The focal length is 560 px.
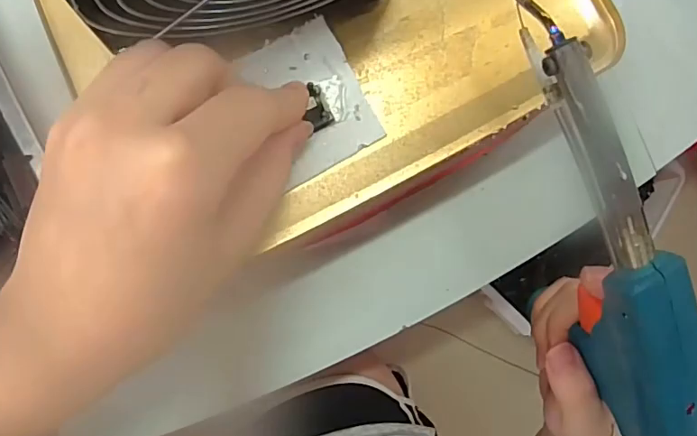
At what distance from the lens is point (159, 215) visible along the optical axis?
0.132 m

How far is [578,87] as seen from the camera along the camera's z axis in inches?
6.69

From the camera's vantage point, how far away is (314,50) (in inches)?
8.42

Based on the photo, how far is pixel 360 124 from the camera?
0.215 meters

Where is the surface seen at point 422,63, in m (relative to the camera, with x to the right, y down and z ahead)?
(0.032, -0.062, 0.222)

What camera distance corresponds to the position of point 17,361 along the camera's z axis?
5.71 inches

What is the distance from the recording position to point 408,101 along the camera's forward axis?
21.9 centimetres

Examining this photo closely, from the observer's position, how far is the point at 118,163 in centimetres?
12.9

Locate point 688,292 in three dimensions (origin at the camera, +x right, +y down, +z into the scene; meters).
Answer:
(0.122, 0.028, 0.169)

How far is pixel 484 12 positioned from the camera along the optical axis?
22.8 centimetres

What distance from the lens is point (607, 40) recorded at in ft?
0.769
